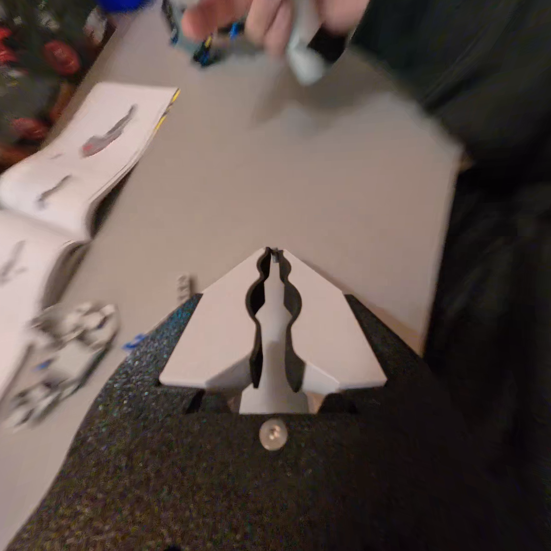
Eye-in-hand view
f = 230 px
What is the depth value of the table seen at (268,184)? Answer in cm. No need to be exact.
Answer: 20 centimetres
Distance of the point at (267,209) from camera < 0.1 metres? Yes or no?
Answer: no
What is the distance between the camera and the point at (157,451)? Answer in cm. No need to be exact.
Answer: 5 centimetres
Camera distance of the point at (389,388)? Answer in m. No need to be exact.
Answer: 0.06 metres
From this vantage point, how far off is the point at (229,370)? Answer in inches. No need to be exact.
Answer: 3 inches
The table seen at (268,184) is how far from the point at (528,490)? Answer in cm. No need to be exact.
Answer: 22 centimetres
